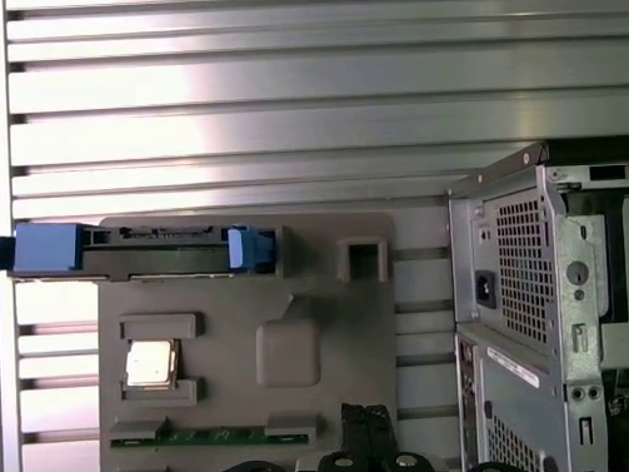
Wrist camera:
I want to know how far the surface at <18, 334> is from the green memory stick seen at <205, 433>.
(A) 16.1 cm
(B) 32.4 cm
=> (A)
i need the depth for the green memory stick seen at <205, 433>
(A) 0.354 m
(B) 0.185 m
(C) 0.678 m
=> (A)
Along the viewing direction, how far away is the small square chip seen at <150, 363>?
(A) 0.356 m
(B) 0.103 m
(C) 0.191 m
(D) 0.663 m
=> (A)
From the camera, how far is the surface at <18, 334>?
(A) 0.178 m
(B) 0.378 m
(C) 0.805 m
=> (B)
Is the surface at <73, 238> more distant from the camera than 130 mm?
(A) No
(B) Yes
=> (B)
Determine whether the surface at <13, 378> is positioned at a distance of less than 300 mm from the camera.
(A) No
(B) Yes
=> (A)
